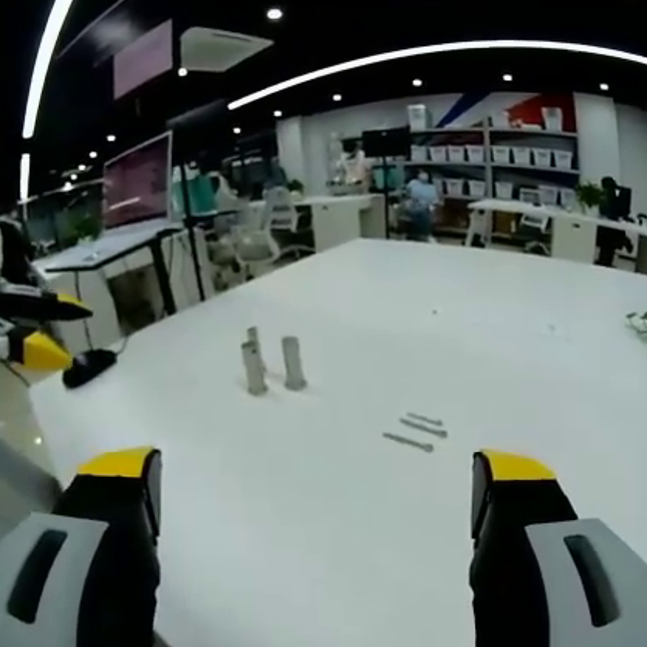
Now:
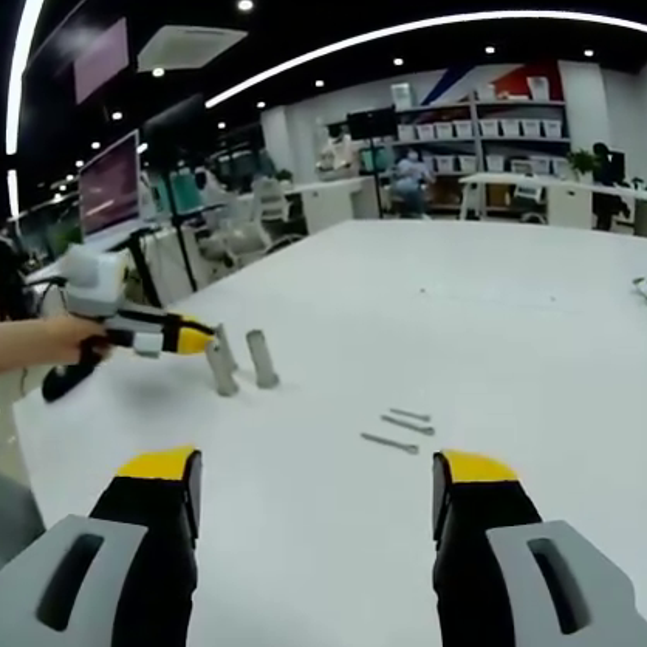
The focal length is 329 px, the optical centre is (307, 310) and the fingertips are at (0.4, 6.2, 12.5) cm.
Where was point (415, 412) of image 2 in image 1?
[428, 417]
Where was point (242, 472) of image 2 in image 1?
[275, 463]
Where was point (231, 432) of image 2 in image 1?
[261, 428]
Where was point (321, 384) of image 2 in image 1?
[345, 389]
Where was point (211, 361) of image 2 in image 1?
[246, 361]
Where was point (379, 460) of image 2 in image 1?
[401, 458]
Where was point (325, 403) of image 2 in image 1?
[350, 406]
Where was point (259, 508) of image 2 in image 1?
[293, 494]
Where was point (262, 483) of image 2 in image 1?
[295, 473]
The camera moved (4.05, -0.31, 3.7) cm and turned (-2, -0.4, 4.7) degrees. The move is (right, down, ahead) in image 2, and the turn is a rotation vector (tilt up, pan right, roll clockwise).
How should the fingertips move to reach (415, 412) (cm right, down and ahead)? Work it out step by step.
In image 1: (428, 417)
Lens distortion: too large to triangulate
Depth ≈ 28.1 cm
Right of the camera ≈ 9.9 cm
Down from the camera ≈ 9.5 cm
Offset = (right, down, depth) - fingertips = (9.9, 9.5, 28.1) - (0.4, 6.2, 12.5) = (9.5, 3.3, 15.6) cm
Between the fingers? no
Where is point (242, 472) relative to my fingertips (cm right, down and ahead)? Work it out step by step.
In image 1: (275, 463)
Lens distortion: too large to triangulate
Depth ≈ 25.2 cm
Right of the camera ≈ -5.5 cm
Down from the camera ≈ 13.9 cm
Offset = (right, down, depth) - fingertips = (-5.5, 13.9, 25.2) - (0.4, 6.2, 12.5) = (-5.9, 7.7, 12.7) cm
Between the fingers? no
